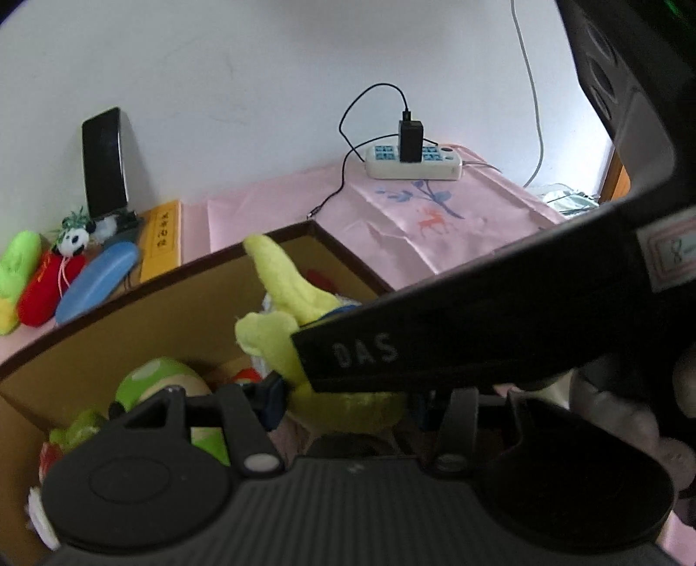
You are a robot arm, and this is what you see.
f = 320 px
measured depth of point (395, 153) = 541 mm
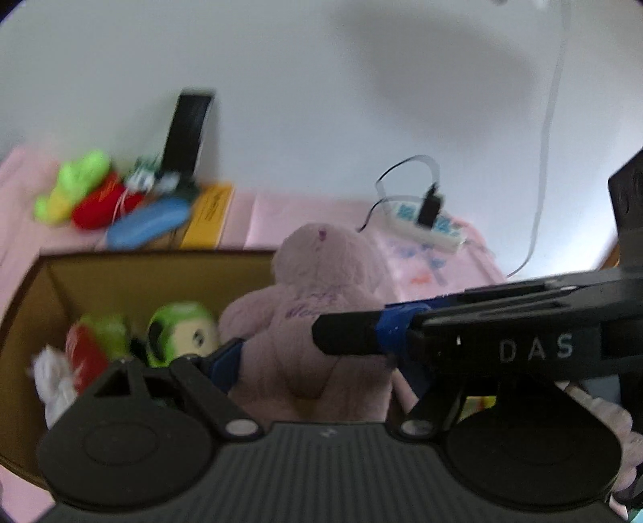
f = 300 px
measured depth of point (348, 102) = 524 mm
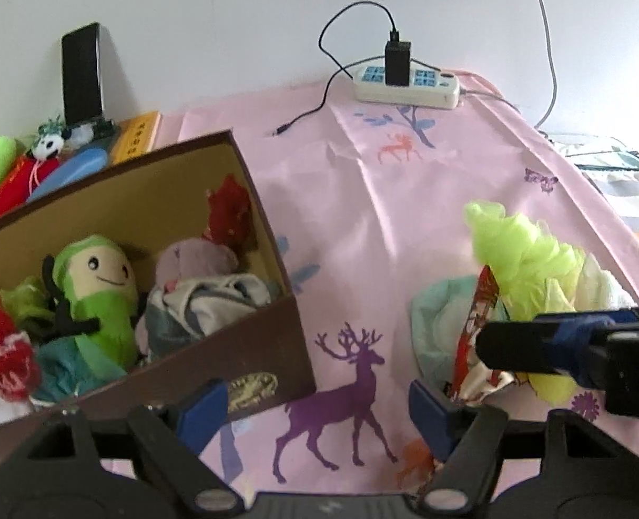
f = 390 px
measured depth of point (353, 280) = 340 mm
